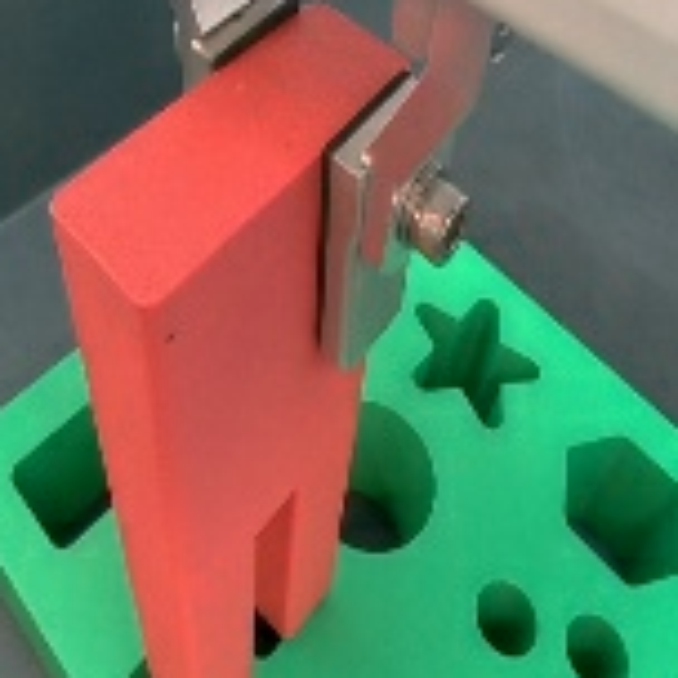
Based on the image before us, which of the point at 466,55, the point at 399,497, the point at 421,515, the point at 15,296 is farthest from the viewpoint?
the point at 15,296

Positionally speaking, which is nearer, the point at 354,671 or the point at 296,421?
the point at 296,421

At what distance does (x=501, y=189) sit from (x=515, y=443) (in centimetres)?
14.9

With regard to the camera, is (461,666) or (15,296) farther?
(15,296)

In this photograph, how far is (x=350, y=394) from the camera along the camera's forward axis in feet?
0.551

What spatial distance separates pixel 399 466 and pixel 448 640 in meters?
0.070

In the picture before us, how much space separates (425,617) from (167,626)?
10.8 cm

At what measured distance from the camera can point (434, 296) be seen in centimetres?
32.1

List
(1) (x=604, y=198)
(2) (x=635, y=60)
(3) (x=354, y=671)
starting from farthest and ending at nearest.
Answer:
(1) (x=604, y=198)
(3) (x=354, y=671)
(2) (x=635, y=60)

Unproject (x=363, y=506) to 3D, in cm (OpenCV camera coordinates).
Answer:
(1.1, 5.7, 31.5)

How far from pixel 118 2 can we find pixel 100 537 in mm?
253

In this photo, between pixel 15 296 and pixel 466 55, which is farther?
pixel 15 296

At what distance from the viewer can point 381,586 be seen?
24.3cm

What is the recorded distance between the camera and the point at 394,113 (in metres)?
0.114

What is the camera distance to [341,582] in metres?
0.242

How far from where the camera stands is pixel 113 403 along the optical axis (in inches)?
4.72

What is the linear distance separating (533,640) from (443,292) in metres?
0.124

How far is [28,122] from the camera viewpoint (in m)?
0.371

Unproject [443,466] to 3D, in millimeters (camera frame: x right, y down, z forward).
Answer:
(40, 37, 274)

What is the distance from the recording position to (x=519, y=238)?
0.395m

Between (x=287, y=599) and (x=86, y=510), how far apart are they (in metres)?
0.126

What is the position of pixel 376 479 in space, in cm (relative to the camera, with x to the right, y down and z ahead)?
(1.6, 4.7, 30.9)

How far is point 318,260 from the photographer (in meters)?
0.129
